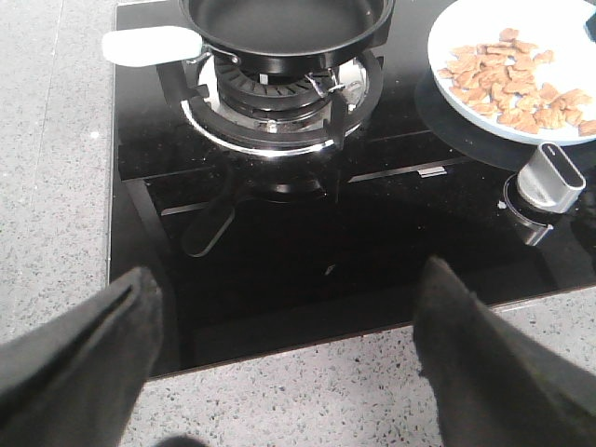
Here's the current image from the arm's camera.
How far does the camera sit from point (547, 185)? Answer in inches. About 12.6 in.
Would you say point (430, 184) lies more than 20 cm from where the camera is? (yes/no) Yes
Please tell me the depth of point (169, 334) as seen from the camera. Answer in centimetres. That's 28.3 cm.
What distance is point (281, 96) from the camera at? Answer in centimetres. Its depth is about 36.3 cm.
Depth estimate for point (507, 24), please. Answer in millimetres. The camera is 466 mm from point (507, 24).
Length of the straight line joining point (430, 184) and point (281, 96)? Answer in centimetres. I get 13.6 cm.
